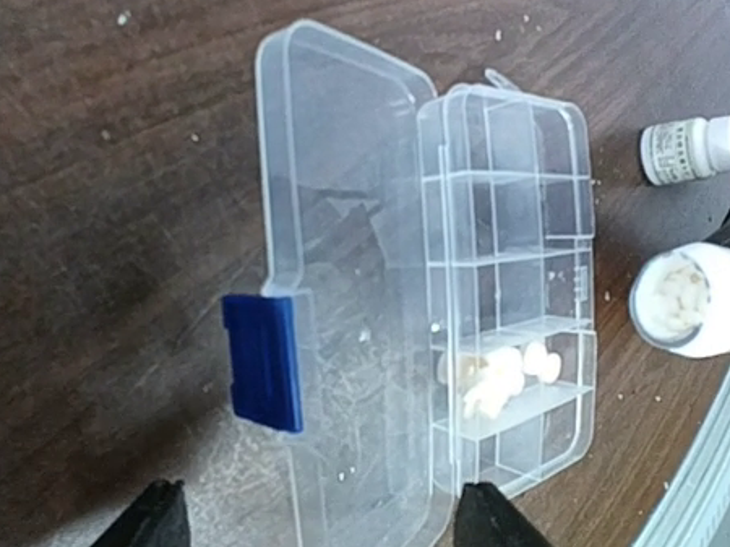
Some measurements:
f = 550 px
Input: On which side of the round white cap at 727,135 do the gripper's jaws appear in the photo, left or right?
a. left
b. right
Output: a
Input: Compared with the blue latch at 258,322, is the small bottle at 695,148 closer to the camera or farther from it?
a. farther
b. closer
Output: a
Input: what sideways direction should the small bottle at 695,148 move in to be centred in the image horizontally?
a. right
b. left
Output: b
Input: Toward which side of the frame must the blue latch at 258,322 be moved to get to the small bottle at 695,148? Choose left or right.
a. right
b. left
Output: a
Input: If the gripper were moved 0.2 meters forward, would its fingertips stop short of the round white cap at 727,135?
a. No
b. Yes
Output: a
